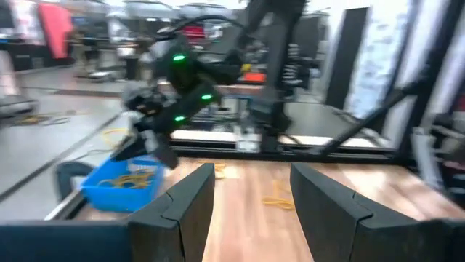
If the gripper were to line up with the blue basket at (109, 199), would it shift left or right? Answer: Left.
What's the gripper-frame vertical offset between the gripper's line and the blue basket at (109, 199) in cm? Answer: Down by 17.8 cm.
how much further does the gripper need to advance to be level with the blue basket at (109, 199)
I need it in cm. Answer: 22.7 cm.
